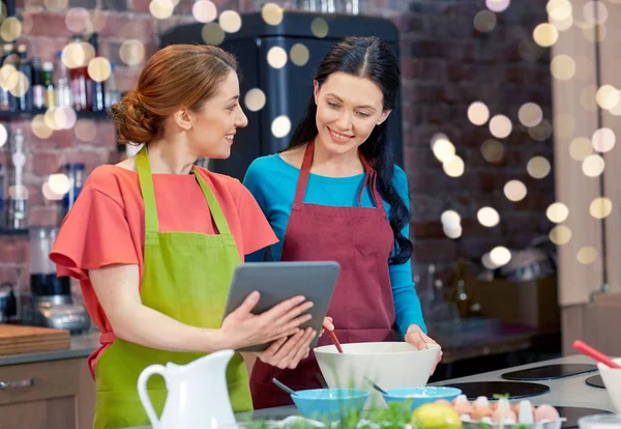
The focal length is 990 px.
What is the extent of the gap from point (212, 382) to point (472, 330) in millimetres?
2496

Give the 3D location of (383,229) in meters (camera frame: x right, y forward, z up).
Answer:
(0.17, 2.26, -0.03)

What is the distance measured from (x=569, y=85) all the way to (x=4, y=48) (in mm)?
1892

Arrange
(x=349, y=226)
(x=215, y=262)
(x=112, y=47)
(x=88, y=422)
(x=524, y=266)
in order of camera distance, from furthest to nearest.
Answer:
1. (x=524, y=266)
2. (x=112, y=47)
3. (x=88, y=422)
4. (x=349, y=226)
5. (x=215, y=262)

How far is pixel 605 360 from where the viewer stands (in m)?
1.66

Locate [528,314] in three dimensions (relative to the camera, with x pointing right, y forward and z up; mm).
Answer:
(879, 3982, -403)

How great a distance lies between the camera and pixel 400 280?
2.30 meters

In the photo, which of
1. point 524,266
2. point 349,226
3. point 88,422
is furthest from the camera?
point 524,266

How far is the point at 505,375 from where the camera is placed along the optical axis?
209 cm

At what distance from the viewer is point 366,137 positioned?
2.21 m

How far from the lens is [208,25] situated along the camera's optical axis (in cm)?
335

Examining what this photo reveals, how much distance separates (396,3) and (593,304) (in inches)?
59.1

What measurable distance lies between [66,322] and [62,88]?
0.78 m

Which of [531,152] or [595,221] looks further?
[531,152]

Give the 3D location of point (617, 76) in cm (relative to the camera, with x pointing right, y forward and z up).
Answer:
(106, 341, 48)

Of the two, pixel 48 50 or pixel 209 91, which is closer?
pixel 209 91

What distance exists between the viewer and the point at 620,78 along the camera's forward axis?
3.40m

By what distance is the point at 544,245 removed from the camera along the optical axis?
4281 millimetres

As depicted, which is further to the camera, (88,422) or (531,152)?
(531,152)

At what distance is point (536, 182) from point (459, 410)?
10.6 feet

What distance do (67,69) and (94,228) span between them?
1707 mm

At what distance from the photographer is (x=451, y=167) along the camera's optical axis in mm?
4277

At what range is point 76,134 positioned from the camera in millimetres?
3312
